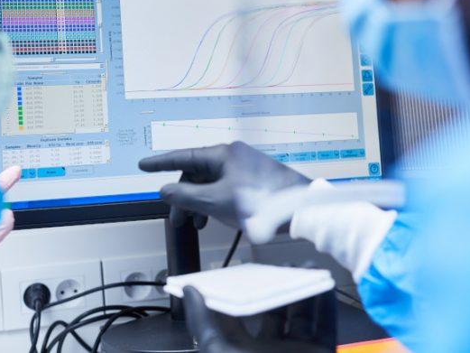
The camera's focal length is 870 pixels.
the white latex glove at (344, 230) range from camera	93 centimeters
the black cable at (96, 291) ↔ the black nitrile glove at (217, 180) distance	25 centimeters
